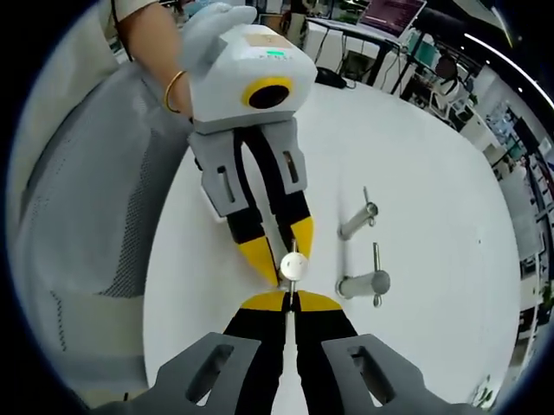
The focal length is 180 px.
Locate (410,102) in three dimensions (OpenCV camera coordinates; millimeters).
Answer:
(1512, -1321, 1540)

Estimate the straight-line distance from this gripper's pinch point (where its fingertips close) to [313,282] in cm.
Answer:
5.6

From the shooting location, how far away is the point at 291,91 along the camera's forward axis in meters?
0.085

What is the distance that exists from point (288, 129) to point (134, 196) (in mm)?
216

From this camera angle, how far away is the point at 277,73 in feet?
0.224

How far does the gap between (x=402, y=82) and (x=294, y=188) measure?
2.212m

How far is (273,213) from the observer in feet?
0.490

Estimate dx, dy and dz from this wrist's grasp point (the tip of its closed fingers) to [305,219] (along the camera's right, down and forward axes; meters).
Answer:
(0.012, -0.056, 0.020)

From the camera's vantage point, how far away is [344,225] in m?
0.192

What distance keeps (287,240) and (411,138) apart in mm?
385

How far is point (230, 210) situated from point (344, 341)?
10.1cm

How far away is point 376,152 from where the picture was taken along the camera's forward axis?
274mm

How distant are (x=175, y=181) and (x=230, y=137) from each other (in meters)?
0.142

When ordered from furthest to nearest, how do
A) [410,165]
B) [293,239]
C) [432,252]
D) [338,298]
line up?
[410,165] > [432,252] > [338,298] > [293,239]

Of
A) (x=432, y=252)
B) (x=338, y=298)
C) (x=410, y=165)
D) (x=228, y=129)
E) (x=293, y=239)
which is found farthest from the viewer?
(x=410, y=165)

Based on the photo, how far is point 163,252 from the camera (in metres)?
0.166

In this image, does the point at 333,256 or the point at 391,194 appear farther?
the point at 391,194

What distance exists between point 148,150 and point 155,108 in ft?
0.216

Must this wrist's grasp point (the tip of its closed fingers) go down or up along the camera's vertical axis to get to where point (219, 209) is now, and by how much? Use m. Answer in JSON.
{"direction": "up", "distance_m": 0.063}

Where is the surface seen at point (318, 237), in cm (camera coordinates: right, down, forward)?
(3.6, 2.8, 19.7)

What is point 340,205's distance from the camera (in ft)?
0.717

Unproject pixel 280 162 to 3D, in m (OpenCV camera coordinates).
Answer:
(-0.004, -0.037, 0.136)

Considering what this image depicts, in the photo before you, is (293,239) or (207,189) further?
(293,239)

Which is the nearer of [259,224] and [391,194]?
[259,224]

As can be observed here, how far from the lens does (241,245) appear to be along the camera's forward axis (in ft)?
0.409

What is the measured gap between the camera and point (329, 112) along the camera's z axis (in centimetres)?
30.8

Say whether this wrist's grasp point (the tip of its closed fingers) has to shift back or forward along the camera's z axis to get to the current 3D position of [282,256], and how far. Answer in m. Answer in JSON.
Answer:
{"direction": "forward", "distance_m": 0.057}
